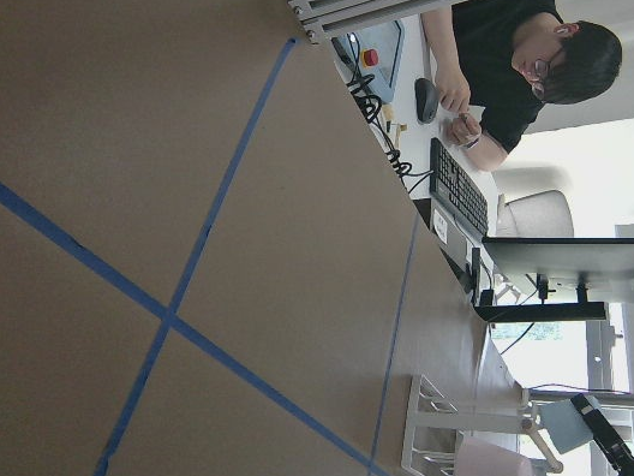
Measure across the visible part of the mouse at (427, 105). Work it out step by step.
True size ~ 9.8 cm
Endpoints: (425, 79), (429, 122)
Apparent size = sqrt((429 - 425)**2 + (122 - 79)**2) = 43 px
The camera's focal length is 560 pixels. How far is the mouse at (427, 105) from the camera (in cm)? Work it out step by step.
Distance = focal length * true size / apparent size = 560 * 9.8 / 43 = 127.6 cm
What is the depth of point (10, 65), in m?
0.341
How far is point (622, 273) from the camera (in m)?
1.148
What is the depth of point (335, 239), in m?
0.674
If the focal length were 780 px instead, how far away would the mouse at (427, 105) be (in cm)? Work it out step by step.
Distance = focal length * true size / apparent size = 780 * 9.8 / 43 = 177.8 cm
